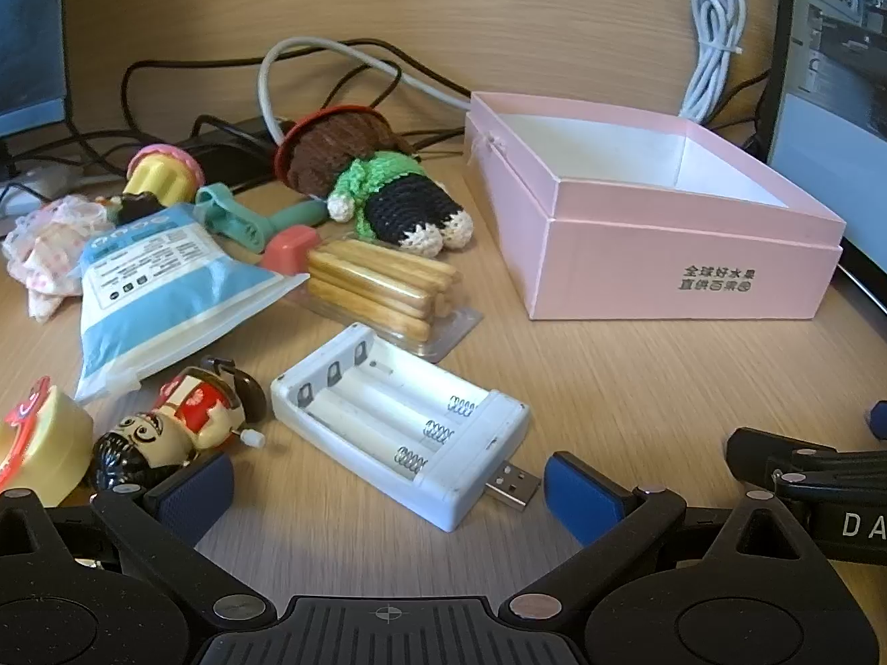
[request] Which is closer: the teal toy at 238,219, the yellow toy at 29,440?
[reply] yellow toy
[request] longest dimension the white battery charger at 406,427
Report lengths in mm. Roughly is fine. Digits only.
[reply] 89
[request] Guess how far the crocheted doll at 386,185 is from the lens. Report lengths in mm. Roughly is fine. Digits only.
[reply] 258
[request] What's the camera depth reading for the blue-white pouch at 164,293? Report lengths in mm. Roughly is fine. Digits only.
[reply] 177
